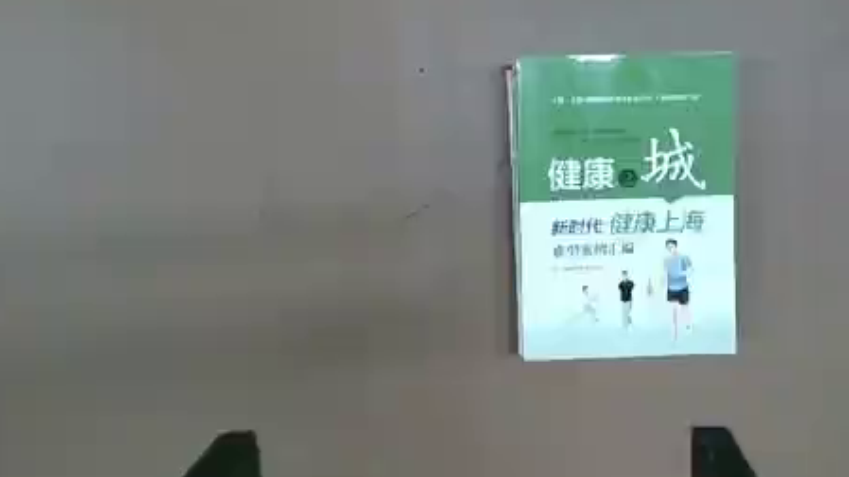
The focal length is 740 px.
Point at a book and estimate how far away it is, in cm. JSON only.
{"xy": [623, 139], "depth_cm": 57.1}
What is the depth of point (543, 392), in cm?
62.6
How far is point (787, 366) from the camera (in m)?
0.64
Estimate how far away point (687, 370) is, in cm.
63.3
